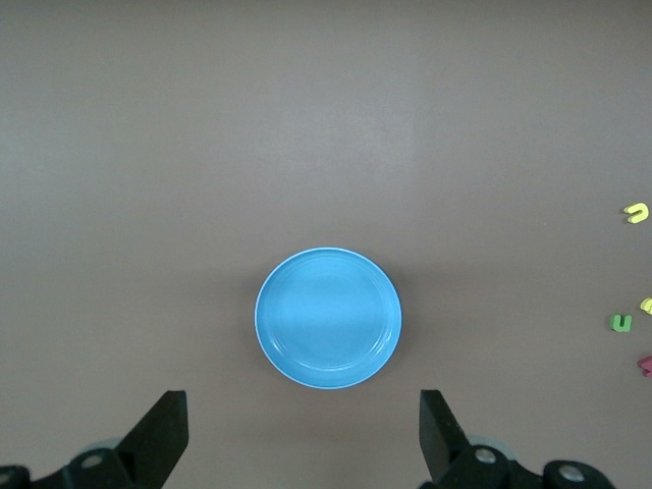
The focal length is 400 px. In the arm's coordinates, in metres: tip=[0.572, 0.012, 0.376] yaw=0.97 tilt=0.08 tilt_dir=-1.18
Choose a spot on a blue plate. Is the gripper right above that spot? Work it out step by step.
Blue plate: pixel (327, 305)
Where the gripper would land: (333, 252)
Offset right in the image ≈ -0.010 m
Offset up in the image ≈ -0.075 m
Image right, in the arm's axes = (cos(yaw), sin(yaw)) = (cos(0.97), sin(0.97)) = (0.565, 0.825)
Image up, in the arm's axes = (-sin(yaw), cos(yaw)) = (-0.825, 0.565)
Move = offset right × image right + offset up × image up = -0.010 × (0.565, 0.825) + (-0.075) × (-0.825, 0.565) = (0.056, -0.051) m
Target = tip + move = (0.572, 0.012) + (0.056, -0.051) = (0.628, -0.039) m
Distance to move = √(0.056² + (-0.051)²) = 0.076 m
Lined up (within 0.02 m)? 0.076 ≥ 0.02, so no
